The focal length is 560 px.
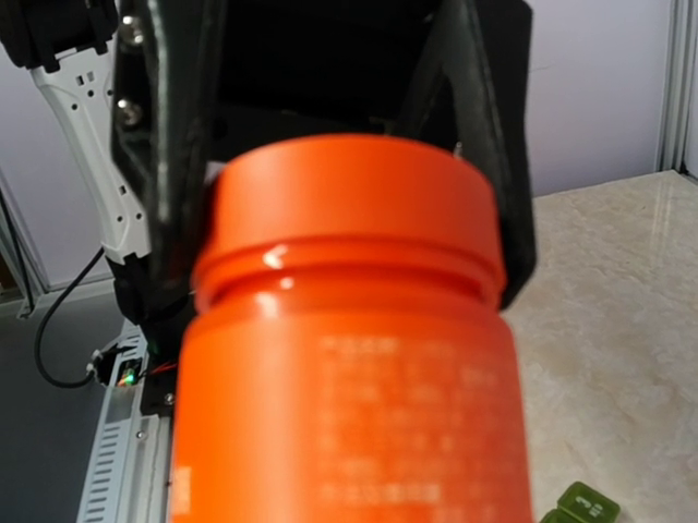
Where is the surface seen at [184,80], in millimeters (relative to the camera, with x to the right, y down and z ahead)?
(-25, -28, 83)

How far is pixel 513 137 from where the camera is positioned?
0.335 ft

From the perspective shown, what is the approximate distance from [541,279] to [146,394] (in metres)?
0.46

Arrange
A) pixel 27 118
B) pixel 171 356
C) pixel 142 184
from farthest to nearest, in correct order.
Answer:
pixel 27 118 > pixel 171 356 > pixel 142 184

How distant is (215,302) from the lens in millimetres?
79

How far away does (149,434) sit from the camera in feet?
1.69

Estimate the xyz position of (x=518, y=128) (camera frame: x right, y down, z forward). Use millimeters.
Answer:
(34, -26, 104)

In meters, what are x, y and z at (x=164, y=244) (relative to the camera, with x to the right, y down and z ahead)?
(-0.025, -0.002, 0.076)

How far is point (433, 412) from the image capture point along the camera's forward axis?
58mm

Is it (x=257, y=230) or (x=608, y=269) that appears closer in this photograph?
(x=257, y=230)

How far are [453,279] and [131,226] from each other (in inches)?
18.24

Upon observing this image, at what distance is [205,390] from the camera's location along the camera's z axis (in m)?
0.07

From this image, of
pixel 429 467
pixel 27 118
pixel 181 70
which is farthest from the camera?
pixel 27 118

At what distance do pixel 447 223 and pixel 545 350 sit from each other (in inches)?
19.95

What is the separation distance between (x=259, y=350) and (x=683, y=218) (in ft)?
2.57

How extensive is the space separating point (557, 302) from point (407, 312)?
576 mm

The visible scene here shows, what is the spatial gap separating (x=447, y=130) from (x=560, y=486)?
0.37m

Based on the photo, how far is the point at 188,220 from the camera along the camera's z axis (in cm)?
7.5

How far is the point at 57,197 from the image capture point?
723mm

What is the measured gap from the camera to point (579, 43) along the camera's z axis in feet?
2.39

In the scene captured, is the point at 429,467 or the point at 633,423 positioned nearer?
the point at 429,467

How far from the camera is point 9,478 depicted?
48.3 cm

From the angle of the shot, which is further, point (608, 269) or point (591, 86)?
point (591, 86)
